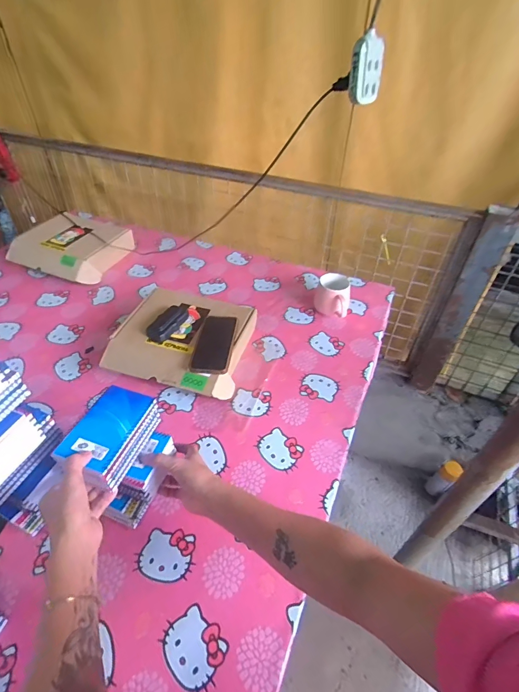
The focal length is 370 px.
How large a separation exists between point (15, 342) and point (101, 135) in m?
1.092

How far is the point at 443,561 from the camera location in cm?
143.9

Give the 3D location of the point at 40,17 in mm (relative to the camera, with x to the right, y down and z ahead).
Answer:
(-811, -1217, 1366)

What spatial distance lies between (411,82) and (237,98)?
1.886 ft

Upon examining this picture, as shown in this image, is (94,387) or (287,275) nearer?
(94,387)

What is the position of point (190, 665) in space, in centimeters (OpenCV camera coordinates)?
(-9.1, 42.1, 48.6)

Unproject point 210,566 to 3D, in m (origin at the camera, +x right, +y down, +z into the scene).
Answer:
(-0.076, 0.340, 0.569)

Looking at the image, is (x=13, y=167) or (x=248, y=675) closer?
(x=248, y=675)

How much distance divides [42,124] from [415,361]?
1859 mm

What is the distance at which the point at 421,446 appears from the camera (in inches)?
62.95

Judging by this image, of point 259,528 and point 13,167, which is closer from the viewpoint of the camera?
point 259,528

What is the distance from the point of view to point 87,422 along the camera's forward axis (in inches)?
21.29

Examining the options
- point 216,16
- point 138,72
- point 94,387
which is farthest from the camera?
point 138,72

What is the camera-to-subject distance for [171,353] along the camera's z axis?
798 millimetres

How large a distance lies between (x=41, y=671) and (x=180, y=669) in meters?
0.241

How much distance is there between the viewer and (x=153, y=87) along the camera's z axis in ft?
4.459

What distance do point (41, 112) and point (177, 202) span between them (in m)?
0.865

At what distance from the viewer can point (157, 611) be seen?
0.527 meters

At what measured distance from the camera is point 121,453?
20.29 inches

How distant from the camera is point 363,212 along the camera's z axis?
1076 mm

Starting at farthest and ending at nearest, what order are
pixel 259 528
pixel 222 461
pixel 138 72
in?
pixel 138 72 → pixel 222 461 → pixel 259 528

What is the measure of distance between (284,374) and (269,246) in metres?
0.667

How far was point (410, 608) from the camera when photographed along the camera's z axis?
0.347m
